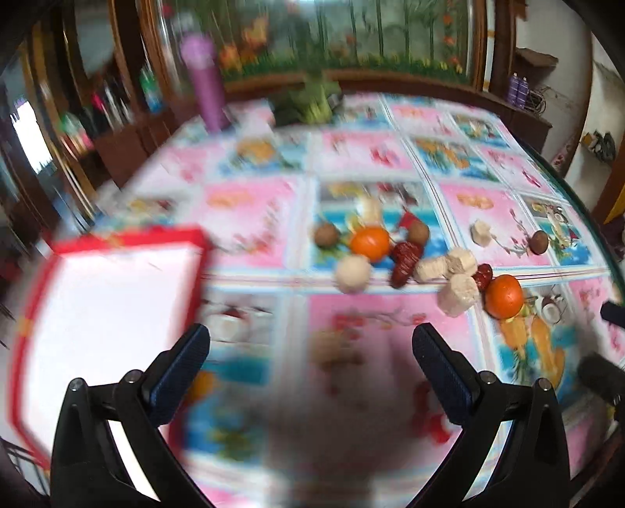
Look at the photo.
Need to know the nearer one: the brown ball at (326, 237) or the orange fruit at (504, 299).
the orange fruit

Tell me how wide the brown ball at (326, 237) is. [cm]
2.2 centimetres

